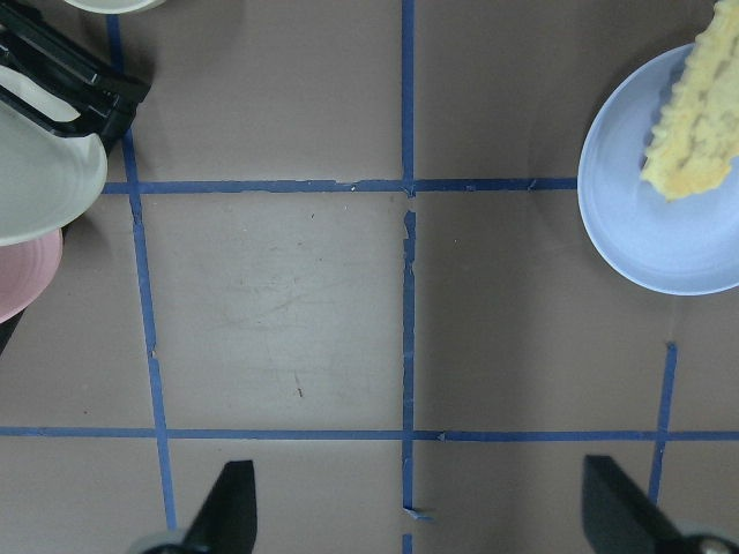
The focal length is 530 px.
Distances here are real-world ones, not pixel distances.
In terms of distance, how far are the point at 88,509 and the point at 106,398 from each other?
135 millimetres

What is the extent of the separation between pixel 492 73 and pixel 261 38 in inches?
7.54

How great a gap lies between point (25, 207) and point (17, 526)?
1.272 ft

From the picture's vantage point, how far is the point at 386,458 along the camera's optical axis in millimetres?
532

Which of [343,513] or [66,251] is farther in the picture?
[343,513]

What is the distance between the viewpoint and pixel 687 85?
16.20 inches

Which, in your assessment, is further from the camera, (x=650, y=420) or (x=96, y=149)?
(x=650, y=420)

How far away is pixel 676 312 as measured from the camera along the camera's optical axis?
0.483 m

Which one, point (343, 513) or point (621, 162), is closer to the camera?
point (621, 162)

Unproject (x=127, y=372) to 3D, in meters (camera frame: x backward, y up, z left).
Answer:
(-0.518, -0.093, 0.240)

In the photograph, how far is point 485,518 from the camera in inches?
21.46

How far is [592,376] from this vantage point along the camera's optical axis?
0.502 m

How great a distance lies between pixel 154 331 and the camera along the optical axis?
19.93 inches

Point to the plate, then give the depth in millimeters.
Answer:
(658, 225), 460 millimeters

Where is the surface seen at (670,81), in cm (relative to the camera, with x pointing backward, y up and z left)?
(-42.5, 15.6, -23.6)

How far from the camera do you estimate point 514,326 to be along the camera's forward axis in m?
0.492

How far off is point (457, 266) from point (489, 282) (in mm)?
32

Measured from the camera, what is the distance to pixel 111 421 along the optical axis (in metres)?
0.532
